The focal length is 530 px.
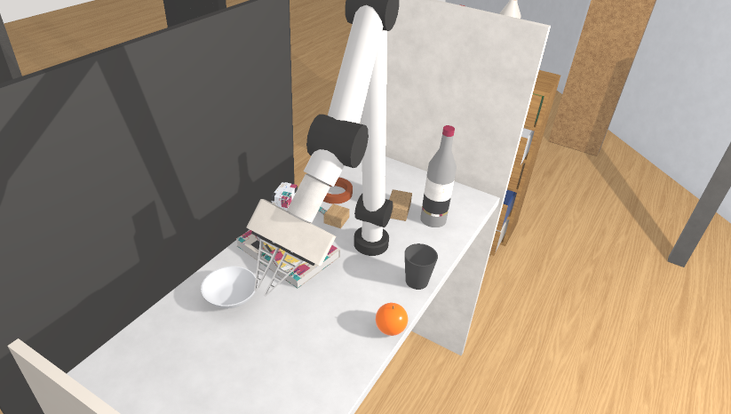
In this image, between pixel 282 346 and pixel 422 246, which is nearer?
pixel 282 346

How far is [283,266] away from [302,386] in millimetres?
315

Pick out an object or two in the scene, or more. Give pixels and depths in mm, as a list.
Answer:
- cup (420, 257): 1341 mm
- bottle (440, 182): 1430 mm
- box (401, 204): 1532 mm

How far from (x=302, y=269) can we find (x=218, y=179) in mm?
580

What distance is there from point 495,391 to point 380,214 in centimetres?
105.4

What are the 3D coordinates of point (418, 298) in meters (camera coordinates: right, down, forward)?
(0.130, 0.223, 1.303)

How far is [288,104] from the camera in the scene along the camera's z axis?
6.319 feet

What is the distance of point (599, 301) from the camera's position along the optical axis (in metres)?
2.411

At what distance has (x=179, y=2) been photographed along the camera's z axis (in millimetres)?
2525

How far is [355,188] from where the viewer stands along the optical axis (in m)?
1.655

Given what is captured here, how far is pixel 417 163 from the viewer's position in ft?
5.777

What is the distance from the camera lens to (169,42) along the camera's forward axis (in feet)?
4.491

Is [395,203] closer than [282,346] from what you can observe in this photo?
No

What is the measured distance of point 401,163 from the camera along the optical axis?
1784 mm

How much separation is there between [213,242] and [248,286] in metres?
0.603

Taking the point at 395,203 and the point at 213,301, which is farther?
the point at 395,203

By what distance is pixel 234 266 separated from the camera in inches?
51.17

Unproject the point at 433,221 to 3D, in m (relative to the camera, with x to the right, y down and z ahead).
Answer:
(0.194, 0.042, 1.512)
